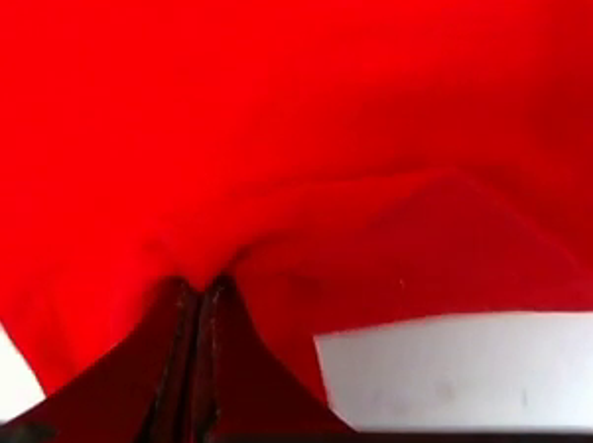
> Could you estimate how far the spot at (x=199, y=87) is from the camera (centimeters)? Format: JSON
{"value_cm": 20.7}
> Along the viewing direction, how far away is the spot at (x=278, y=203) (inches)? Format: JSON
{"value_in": 8.2}
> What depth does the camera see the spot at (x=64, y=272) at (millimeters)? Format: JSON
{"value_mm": 228}
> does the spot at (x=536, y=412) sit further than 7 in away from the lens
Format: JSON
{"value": true}
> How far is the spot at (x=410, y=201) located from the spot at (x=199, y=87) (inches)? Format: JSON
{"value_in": 2.5}
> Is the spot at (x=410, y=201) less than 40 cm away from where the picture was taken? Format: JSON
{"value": true}
